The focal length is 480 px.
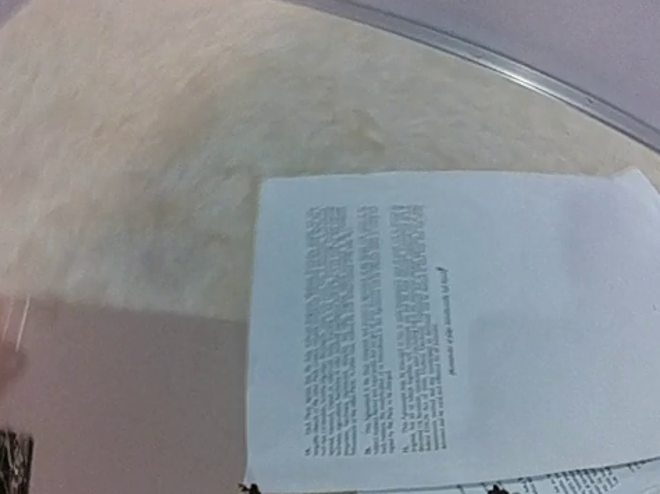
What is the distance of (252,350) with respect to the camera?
0.950 ft

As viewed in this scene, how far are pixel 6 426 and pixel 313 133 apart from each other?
0.328 metres

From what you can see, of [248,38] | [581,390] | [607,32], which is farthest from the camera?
[248,38]

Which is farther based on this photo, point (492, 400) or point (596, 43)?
point (596, 43)

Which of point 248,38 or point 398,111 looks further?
point 248,38

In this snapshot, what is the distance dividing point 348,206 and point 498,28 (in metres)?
0.224

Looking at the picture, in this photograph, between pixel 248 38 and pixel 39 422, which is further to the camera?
pixel 248 38

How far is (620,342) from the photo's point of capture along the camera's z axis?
0.855 feet

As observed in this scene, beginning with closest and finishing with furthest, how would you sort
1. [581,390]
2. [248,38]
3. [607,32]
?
[581,390] < [607,32] < [248,38]

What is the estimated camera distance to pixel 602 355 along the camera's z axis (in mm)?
258

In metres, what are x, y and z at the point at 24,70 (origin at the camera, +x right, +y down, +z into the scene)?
(-0.371, -0.216, 0.467)

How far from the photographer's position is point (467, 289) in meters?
0.290

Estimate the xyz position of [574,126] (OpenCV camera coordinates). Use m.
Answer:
(0.197, -0.101, 0.343)

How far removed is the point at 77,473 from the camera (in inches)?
10.34

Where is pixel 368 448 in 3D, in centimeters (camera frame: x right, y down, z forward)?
(2.1, 11.5, 25.3)

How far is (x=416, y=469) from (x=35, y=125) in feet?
1.528

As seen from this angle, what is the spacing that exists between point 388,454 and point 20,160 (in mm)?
423

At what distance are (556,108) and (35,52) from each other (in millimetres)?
583

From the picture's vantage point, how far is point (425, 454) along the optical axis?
247 millimetres

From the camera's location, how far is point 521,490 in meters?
0.230

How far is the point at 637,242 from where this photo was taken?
29.0 centimetres

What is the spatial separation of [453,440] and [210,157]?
0.270m

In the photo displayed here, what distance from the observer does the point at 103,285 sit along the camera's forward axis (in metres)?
0.323
